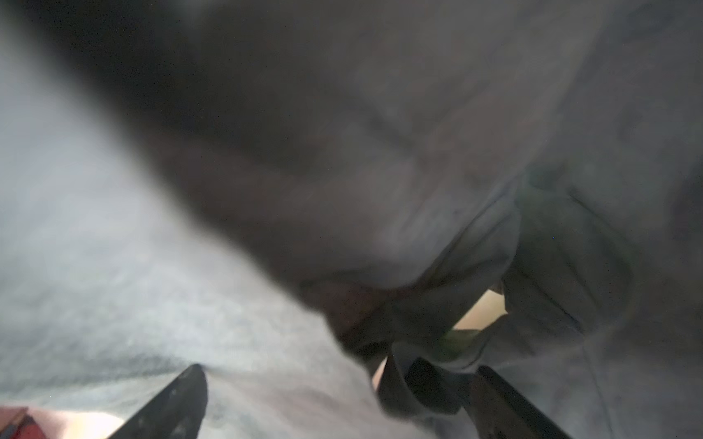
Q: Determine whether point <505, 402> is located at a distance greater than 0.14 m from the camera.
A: no
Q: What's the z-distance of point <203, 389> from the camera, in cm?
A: ~9.1 cm
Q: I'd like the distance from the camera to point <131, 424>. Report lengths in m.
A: ~0.063 m
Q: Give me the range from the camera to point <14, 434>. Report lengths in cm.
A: ~27.0 cm
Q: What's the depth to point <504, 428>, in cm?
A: ~7.8 cm
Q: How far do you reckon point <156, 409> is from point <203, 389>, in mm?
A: ~23 mm
